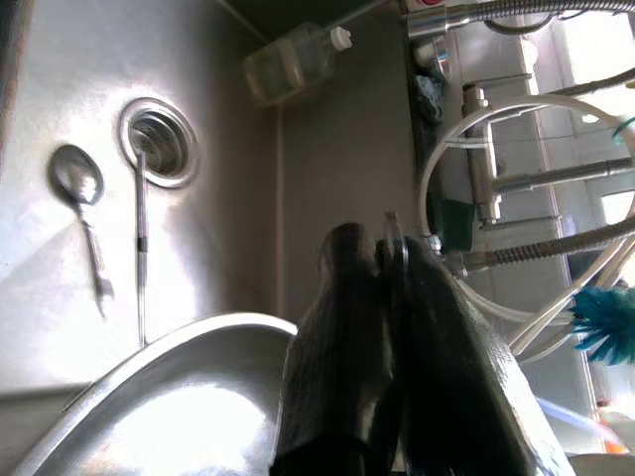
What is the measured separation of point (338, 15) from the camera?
0.615 meters

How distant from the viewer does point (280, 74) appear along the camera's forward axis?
58.4 centimetres

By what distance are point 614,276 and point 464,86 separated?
0.974 ft

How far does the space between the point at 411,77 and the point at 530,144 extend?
0.175 metres

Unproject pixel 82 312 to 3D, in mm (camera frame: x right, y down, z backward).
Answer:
(-214, 74, -358)

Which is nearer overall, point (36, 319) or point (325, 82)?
point (36, 319)

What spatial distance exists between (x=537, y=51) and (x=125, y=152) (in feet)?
1.838

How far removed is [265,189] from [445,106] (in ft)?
0.936

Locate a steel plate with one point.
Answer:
(180,407)

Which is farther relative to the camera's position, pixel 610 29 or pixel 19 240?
pixel 610 29

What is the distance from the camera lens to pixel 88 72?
1.313 ft

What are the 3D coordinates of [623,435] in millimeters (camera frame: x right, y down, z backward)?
(301, 201, -387)

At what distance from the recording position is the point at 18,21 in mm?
351

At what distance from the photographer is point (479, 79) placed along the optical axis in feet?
1.750

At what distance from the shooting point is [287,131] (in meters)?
0.645

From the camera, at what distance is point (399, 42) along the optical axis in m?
0.559

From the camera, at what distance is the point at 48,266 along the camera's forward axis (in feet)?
1.119

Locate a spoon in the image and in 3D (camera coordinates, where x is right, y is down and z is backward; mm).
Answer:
(79,183), at (-227, -46, -376)
